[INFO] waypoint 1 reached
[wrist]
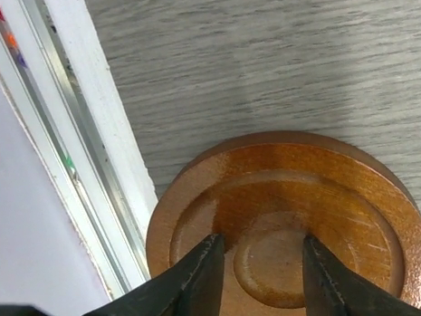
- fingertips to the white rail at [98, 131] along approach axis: 3 centimetres
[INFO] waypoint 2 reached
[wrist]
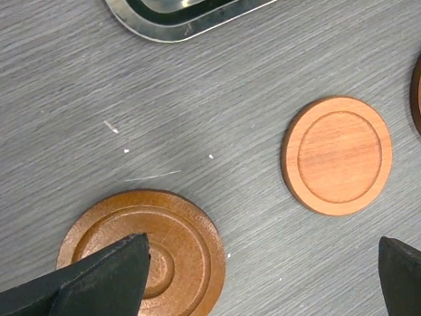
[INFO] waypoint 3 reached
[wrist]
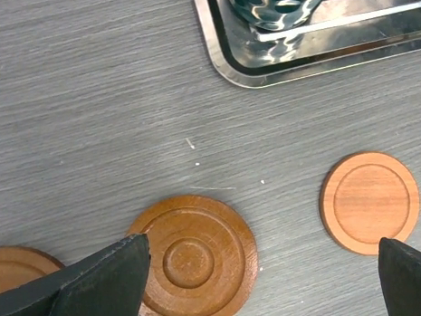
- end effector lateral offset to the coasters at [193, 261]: Left 6 centimetres
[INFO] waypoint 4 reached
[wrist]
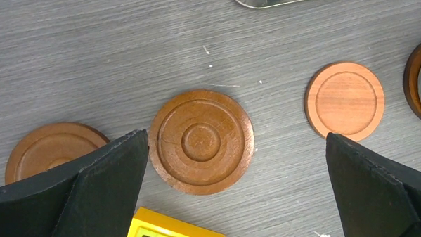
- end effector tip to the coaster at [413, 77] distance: 27 centimetres
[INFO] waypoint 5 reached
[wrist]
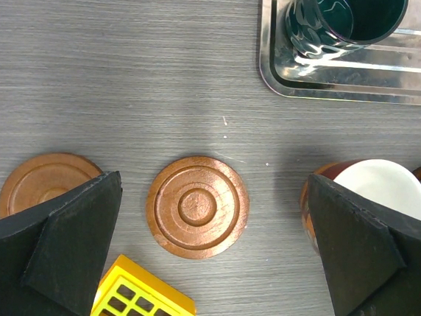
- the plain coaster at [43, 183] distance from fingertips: 24 centimetres
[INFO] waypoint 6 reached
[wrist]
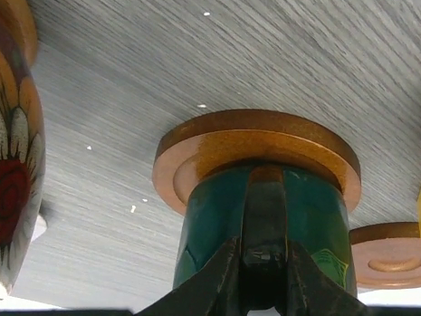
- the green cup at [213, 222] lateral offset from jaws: Left 2 centimetres
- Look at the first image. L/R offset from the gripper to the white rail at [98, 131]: Left 6 centimetres
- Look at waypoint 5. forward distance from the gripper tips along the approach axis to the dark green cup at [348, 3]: 26 centimetres
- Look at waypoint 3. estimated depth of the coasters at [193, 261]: 32 centimetres
